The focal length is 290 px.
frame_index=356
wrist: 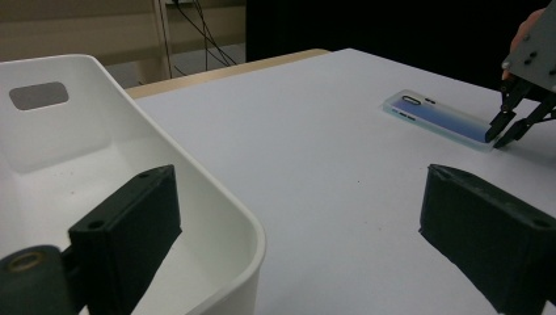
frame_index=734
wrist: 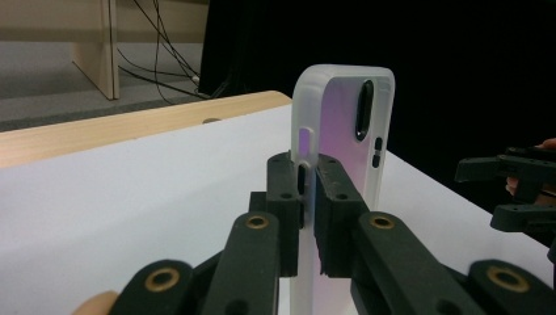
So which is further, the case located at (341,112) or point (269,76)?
Point (269,76).
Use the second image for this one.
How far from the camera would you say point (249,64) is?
56 inches.
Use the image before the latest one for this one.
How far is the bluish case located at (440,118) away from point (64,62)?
18 inches.
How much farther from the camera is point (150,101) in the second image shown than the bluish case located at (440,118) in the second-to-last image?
49 inches.
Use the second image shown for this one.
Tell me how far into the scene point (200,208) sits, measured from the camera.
13 inches.
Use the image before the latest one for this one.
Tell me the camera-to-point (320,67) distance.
22 inches.
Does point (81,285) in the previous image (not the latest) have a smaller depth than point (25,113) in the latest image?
Yes.
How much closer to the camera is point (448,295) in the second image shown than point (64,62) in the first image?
8 inches.
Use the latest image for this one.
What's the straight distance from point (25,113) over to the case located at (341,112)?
66 inches.
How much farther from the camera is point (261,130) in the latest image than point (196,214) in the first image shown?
13 inches.
